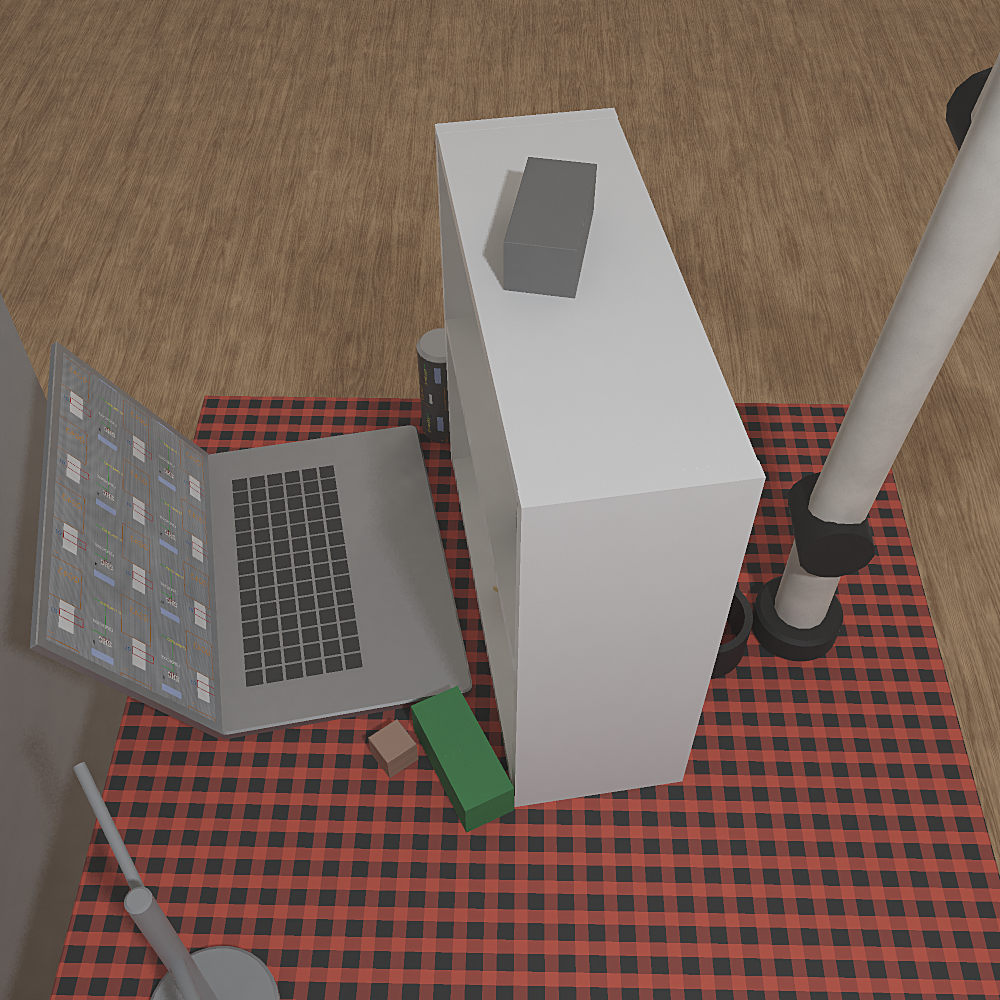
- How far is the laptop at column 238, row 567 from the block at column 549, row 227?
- ~546 mm
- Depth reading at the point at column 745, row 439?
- ~735 mm
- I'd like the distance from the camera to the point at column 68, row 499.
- ~1018 mm
